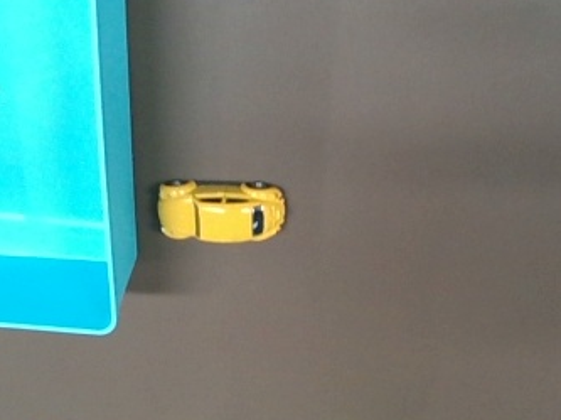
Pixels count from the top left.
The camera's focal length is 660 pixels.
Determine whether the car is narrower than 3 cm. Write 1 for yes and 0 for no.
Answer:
0
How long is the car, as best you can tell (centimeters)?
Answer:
10.7 cm
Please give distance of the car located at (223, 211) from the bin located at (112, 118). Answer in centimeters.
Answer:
12.2 cm
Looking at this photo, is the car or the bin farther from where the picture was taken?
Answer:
The car
